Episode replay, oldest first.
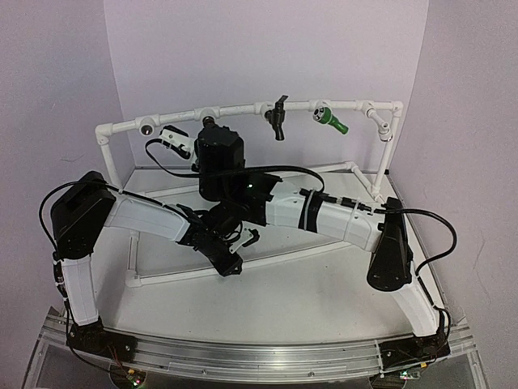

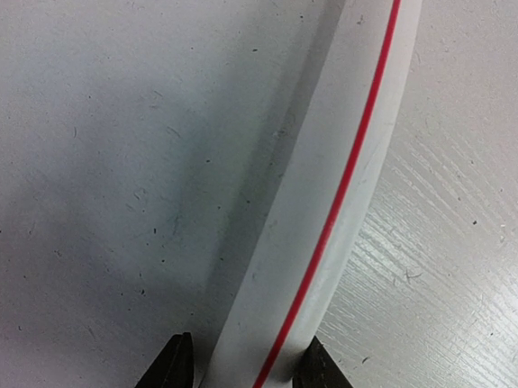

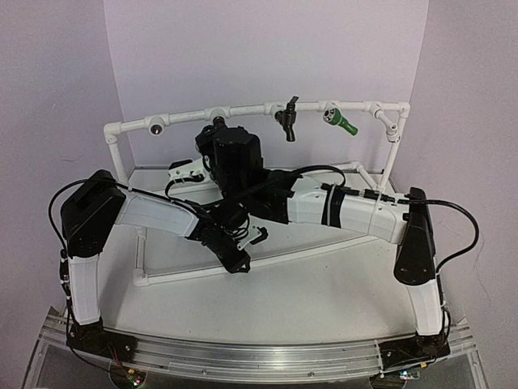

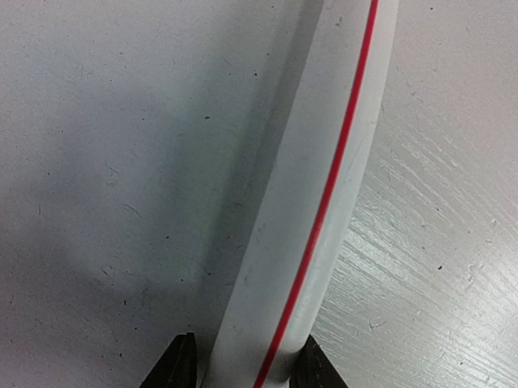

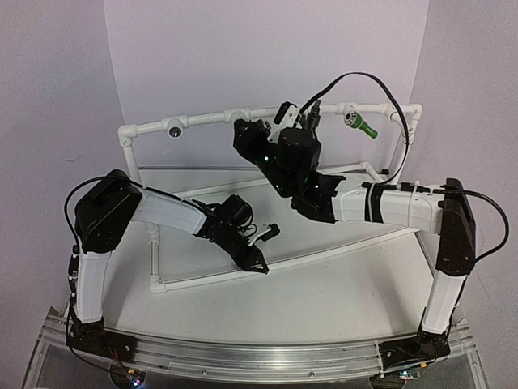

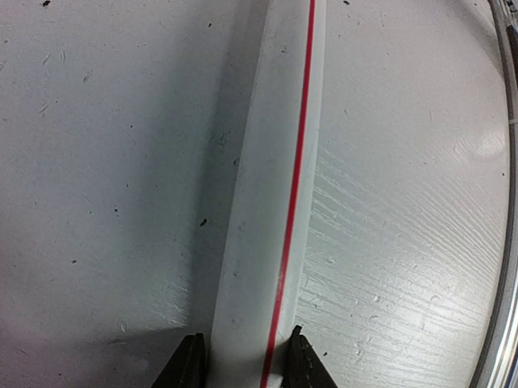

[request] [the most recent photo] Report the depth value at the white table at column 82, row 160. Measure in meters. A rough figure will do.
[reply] 0.09 m
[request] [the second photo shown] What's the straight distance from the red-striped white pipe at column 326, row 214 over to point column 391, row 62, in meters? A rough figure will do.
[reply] 0.05 m
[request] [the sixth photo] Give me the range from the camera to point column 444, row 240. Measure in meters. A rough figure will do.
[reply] 0.16 m
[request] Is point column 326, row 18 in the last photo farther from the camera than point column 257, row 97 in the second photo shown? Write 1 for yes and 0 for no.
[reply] 1
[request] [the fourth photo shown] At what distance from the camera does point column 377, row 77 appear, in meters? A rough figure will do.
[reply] 0.09 m
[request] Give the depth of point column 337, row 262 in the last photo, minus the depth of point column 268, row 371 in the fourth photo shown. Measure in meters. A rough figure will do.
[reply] 0.04 m
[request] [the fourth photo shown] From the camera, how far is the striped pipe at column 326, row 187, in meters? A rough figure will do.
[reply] 0.09 m
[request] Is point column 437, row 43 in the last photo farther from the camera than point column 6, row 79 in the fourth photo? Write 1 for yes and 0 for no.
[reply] 1
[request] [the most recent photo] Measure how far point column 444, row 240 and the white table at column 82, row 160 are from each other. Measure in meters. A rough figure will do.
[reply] 0.19 m
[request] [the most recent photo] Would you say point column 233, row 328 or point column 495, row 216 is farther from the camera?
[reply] point column 495, row 216
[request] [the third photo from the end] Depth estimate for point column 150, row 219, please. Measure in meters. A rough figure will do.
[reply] 0.09 m
